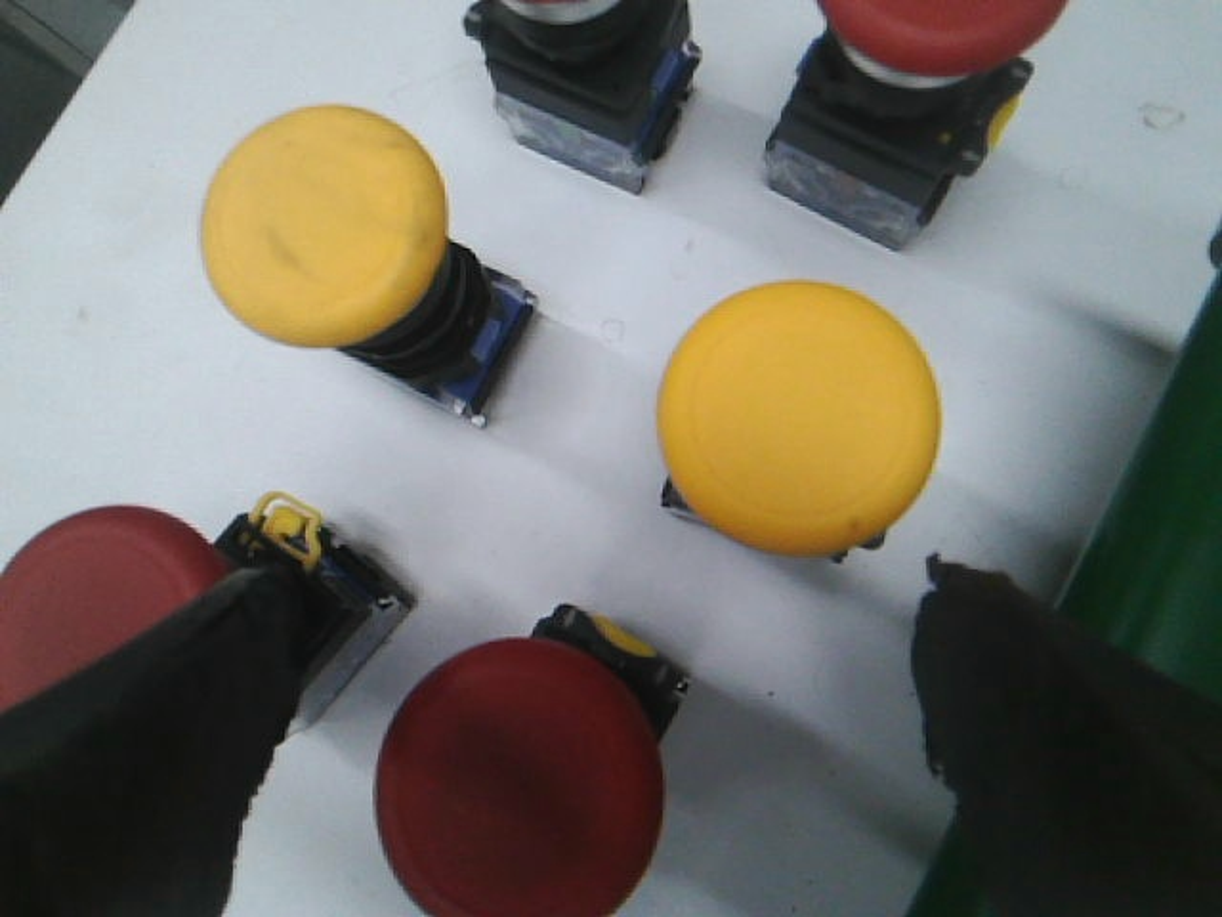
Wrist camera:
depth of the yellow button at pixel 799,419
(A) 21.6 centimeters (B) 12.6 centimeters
(B)
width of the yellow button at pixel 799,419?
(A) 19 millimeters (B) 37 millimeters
(B)
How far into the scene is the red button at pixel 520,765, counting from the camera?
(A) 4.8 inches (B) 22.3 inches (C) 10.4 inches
(A)
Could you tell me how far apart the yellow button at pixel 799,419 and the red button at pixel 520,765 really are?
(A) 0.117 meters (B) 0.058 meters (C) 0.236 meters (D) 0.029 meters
(B)
